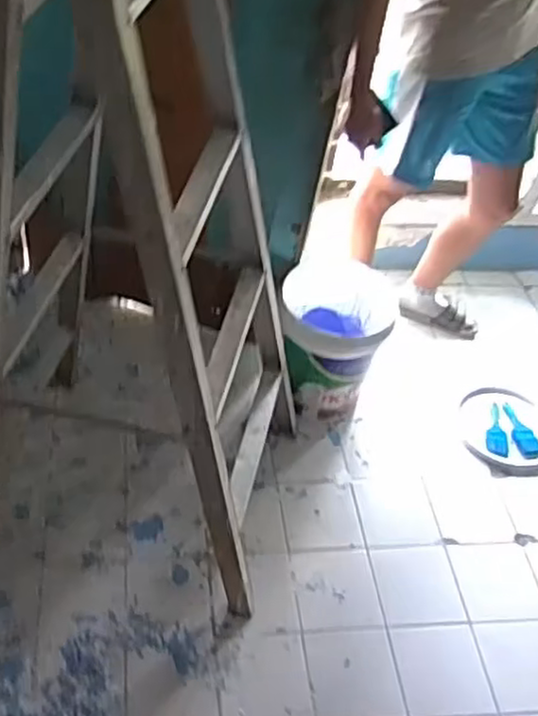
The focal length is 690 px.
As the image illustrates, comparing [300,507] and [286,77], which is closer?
[286,77]

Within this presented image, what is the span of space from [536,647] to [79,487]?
1.219 meters

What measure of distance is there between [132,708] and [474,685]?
78.0cm

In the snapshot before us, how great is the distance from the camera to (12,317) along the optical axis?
1.393 meters

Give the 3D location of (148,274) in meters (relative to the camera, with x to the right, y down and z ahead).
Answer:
(-0.177, -0.116, 0.978)

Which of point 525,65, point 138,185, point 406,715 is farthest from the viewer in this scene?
point 525,65

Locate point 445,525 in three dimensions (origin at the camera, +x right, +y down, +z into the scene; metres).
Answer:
(0.455, 0.453, 1.871)

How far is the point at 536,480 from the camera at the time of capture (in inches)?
79.57

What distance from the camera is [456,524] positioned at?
187.4cm

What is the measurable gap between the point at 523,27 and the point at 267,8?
1.913 feet

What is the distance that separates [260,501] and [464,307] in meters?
1.053

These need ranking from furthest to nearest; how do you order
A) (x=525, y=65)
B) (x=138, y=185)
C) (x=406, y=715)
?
(x=525, y=65)
(x=406, y=715)
(x=138, y=185)

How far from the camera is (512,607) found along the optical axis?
5.718 feet

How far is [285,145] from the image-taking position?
1.755 m

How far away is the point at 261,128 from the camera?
68.26 inches

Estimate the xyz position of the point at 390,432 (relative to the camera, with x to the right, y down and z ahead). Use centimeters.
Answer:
(34.2, 22.6, 206.3)

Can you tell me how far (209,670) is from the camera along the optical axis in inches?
59.72

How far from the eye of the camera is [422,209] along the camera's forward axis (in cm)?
234.2

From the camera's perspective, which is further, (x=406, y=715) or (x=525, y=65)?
(x=525, y=65)

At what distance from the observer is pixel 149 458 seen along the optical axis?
188.9cm

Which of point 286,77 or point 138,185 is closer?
point 138,185

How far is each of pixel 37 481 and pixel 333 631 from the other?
2.819 ft

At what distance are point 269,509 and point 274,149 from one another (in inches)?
36.17
